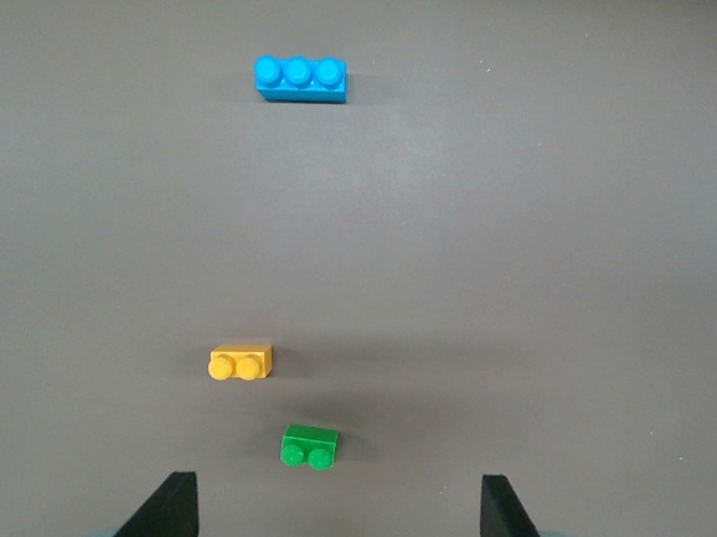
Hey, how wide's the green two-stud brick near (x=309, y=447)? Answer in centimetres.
Somewhere near 6.3 cm.
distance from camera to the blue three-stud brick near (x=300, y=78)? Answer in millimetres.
488 mm or so.
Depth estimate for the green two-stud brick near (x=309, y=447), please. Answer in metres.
Roughly 0.553 m.
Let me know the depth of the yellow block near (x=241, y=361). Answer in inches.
I'd estimate 20.8 in.
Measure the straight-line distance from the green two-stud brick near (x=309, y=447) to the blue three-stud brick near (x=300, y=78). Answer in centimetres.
Estimated: 40.0 cm.
